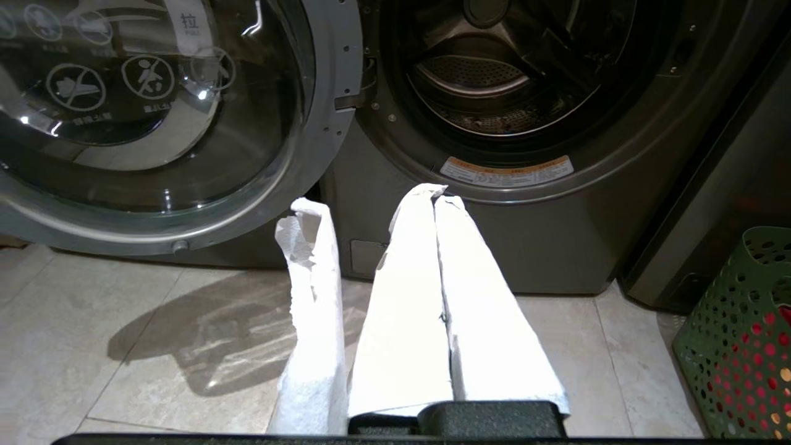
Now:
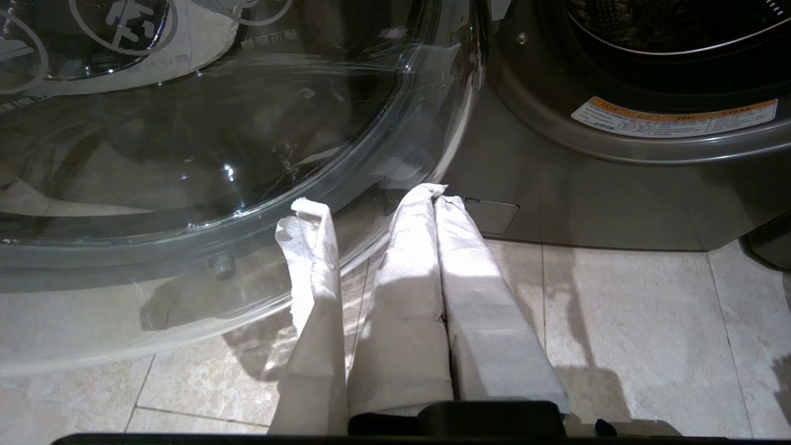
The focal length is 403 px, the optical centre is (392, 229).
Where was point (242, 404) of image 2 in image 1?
[181, 415]
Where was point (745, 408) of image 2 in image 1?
[628, 418]
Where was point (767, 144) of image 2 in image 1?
[574, 187]
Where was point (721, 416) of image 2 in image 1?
[607, 426]
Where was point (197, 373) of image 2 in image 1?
[147, 390]
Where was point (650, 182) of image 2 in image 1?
[510, 221]
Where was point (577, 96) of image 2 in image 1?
[439, 157]
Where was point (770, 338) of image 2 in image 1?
[648, 362]
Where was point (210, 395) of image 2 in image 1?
[154, 407]
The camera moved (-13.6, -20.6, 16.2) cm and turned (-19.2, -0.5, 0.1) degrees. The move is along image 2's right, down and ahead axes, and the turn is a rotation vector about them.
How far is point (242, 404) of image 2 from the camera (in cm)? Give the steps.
Match in image 1: (181, 415)
Lens distortion: small
Without the rotation = (181, 415) rotated by (19.2, 0.5, -0.1) degrees = (204, 268)
Shift in y = 268 - 404 = -136 px
Pixels from centre = 268 - 229 = 39 px
Depth = (focal length × move down - pixels from centre × move ahead) / shift = (403 × (-20.6) - 39 × 16.2) / (-136) = (-8301.8 - 631.8) / (-136) = -8933.6 / (-136) = 65.7 cm
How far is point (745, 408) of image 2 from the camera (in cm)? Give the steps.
Match in image 1: (628, 418)
Lens distortion: small
Without the rotation = (628, 418) rotated by (19.2, 0.5, -0.1) degrees = (611, 271)
Shift in y = 271 - 408 = -137 px
Pixels from centre = 271 - 229 = 42 px
Depth = (focal length × move down - pixels from centre × move ahead) / shift = (403 × (-20.6) - 42 × 16.2) / (-137) = (-8301.8 - 680.4) / (-137) = -8982.2 / (-137) = 65.6 cm
